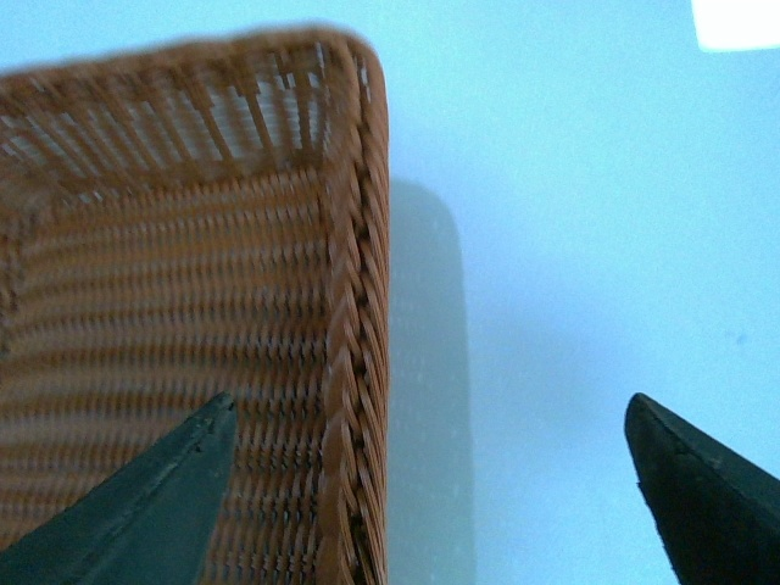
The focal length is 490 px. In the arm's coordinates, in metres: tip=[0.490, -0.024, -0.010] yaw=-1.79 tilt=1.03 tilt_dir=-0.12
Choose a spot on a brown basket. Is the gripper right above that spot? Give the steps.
Brown basket: pixel (354, 365)
Spot straight below the gripper: (452, 482)
Error right in the image ≈ -0.026 m
Error up in the image ≈ 0.026 m
Image right, in the arm's axes = (cos(yaw), sin(yaw)) = (cos(-1.79), sin(-1.79)) = (-0.217, -0.976)
Image up, in the arm's axes = (-sin(yaw), cos(yaw)) = (0.976, -0.217)
Move = error right × image right + error up × image up = -0.026 × (-0.217, -0.976) + 0.026 × (0.976, -0.217) = (0.031, 0.020) m
New position = tip + move = (0.490, -0.024) + (0.031, 0.020) = (0.521, -0.004) m
Distance to move = √(0.031² + 0.020²) = 0.037 m
Lined up (within 0.02 m)? 0.037 ≥ 0.02, so no
